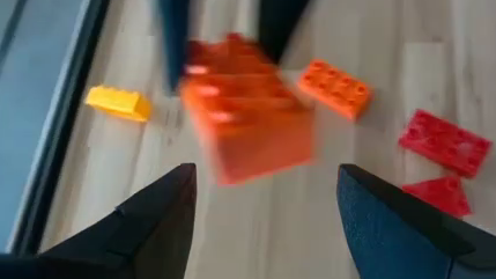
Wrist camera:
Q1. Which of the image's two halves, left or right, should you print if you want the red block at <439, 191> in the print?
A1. Right

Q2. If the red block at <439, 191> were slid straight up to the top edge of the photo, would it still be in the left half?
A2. No

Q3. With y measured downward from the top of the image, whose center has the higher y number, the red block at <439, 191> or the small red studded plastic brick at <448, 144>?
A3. The red block

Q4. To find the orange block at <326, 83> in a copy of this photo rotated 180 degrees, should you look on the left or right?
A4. Left

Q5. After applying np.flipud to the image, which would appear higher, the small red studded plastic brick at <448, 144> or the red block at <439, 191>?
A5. The red block

